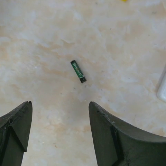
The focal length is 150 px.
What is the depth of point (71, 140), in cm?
26.0
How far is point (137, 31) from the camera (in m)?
0.258
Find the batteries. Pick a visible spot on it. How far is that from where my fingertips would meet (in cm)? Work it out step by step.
Where the fingertips would meet: pixel (59, 104), depth ≈ 14.9 cm
Batteries: pixel (78, 71), depth ≈ 26.1 cm
Ahead = object depth − fingertip depth = 26.1 − 14.9 = 11.2 cm
Right of the fingertips ≈ 3.0 cm
Down from the fingertips ≈ -4.2 cm
Total distance = √(ahead² + right² + down²) = √(11.2² + 3.0² + (-4.2)²) = 12.3 cm
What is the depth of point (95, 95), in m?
0.260
